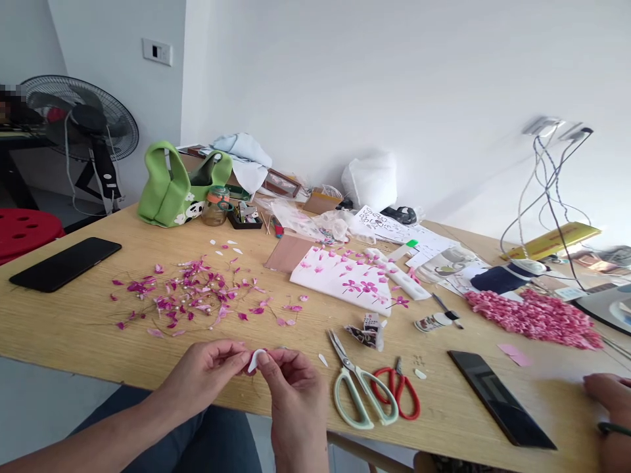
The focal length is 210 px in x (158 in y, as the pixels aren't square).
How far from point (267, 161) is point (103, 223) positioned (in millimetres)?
635

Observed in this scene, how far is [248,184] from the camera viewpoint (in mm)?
706

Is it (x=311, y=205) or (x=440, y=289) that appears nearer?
(x=440, y=289)

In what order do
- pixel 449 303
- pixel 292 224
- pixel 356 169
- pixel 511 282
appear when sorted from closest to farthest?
pixel 292 224 → pixel 449 303 → pixel 511 282 → pixel 356 169

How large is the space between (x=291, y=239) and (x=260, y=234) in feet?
0.760

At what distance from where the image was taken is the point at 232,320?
370mm

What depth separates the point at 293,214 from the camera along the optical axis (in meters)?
0.779

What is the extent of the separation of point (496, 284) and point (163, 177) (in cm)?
113.7

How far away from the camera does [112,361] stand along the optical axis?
236mm

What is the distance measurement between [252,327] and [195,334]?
104 millimetres

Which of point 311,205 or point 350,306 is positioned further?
point 311,205

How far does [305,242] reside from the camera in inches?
19.07

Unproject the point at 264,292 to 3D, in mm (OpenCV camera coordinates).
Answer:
(-117, 172, 462)

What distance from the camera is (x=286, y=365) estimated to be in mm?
269

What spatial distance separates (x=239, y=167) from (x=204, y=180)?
157 mm

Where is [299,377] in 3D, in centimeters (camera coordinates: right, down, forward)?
(-2.0, 22.2, 24.9)

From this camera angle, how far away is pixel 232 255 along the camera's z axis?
0.520m

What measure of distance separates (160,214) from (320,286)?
490 millimetres

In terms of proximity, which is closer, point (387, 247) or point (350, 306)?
point (350, 306)

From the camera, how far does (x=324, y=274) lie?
0.548 m

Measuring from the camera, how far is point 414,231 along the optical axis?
3.979ft

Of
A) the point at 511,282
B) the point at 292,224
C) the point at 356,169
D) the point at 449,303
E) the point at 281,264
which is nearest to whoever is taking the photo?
the point at 281,264

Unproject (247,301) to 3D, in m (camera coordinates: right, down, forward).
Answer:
(-0.145, 0.186, 0.419)
